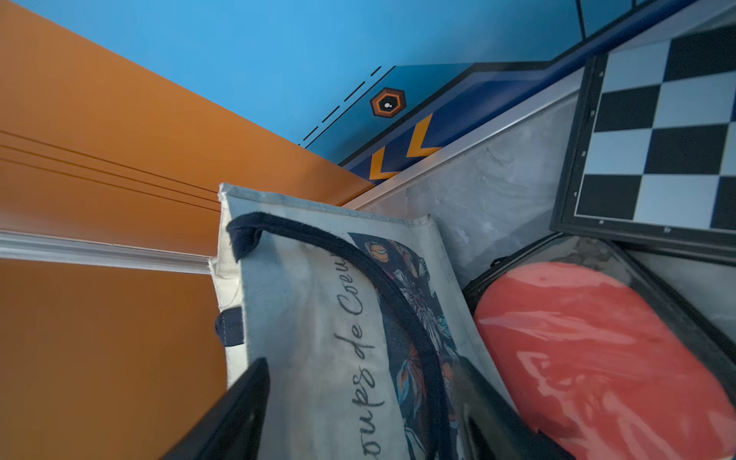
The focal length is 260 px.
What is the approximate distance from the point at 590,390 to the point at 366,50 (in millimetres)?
351

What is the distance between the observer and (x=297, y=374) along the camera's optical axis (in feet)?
0.457

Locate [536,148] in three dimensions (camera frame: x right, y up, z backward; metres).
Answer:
(0.204, 0.083, -0.298)

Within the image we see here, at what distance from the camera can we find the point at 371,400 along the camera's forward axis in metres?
0.159

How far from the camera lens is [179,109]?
0.313 metres

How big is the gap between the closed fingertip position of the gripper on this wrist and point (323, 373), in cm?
6.6

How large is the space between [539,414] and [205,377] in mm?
813

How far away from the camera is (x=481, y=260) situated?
315 millimetres

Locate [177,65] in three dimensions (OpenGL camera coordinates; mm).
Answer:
(-187, 152, -264)

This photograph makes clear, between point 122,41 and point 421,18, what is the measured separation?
0.279 meters

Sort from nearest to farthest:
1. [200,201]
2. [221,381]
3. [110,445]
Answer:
1. [200,201]
2. [110,445]
3. [221,381]

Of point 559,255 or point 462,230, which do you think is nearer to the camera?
point 559,255

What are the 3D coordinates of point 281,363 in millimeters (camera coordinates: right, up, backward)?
(-41, -68, -135)

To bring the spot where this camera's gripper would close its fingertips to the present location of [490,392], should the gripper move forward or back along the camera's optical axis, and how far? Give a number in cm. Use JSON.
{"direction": "back", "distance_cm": 2.1}

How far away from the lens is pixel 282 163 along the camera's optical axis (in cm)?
42.7

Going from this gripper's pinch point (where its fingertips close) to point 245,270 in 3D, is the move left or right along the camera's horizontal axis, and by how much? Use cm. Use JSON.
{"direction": "left", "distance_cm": 6.5}

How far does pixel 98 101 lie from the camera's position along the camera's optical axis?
29.1 cm

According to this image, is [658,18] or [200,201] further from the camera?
[200,201]

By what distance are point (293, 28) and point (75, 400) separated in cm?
82.3

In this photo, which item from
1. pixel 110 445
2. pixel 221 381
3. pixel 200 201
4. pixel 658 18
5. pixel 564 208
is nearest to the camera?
pixel 564 208

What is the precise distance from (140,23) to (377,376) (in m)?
0.334

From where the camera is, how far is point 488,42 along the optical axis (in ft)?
0.900

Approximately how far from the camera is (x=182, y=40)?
242mm

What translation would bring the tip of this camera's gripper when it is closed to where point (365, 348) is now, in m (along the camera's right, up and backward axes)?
(0.003, -0.026, -0.078)

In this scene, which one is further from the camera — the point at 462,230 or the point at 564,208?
the point at 462,230

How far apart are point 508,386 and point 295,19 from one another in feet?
1.241

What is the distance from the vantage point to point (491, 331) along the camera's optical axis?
266 mm
